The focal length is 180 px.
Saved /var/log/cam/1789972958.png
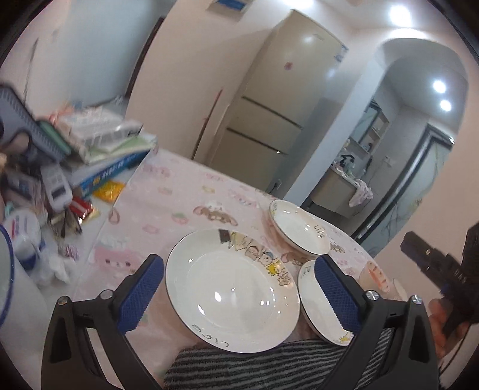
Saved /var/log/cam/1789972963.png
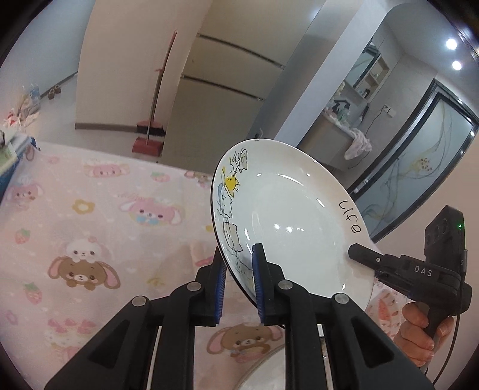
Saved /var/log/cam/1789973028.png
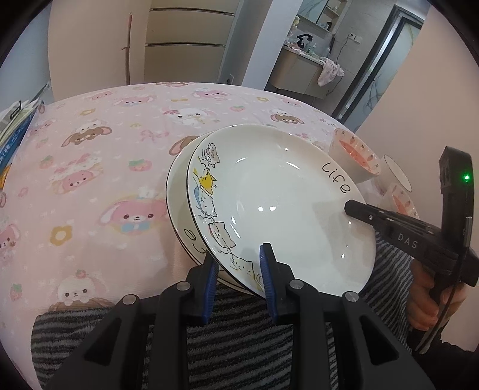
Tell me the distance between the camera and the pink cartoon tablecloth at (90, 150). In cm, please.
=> 19.5
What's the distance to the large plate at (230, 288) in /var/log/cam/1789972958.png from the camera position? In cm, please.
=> 25.6
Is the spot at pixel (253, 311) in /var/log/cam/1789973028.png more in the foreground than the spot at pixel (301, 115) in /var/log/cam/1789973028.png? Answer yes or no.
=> Yes
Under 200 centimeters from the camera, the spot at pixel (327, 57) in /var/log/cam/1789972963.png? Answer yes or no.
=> Yes
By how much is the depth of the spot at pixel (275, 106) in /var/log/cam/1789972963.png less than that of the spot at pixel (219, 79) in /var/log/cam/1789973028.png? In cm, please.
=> 24.6
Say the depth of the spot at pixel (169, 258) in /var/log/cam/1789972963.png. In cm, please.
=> 20.4
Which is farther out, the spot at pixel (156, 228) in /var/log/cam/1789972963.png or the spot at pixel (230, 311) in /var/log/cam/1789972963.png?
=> spot at pixel (156, 228) in /var/log/cam/1789972963.png
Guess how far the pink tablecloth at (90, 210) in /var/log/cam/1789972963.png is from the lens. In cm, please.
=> 18.6
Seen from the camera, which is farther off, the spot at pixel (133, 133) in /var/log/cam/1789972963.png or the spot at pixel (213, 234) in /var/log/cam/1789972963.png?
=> spot at pixel (133, 133) in /var/log/cam/1789972963.png
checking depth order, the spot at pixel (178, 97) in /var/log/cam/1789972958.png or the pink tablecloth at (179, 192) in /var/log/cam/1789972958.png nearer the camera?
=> pink tablecloth at (179, 192) in /var/log/cam/1789972958.png
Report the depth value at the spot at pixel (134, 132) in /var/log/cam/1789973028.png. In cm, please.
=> 23.7
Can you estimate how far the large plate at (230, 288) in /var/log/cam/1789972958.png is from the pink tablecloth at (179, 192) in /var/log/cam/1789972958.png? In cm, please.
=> 22.9
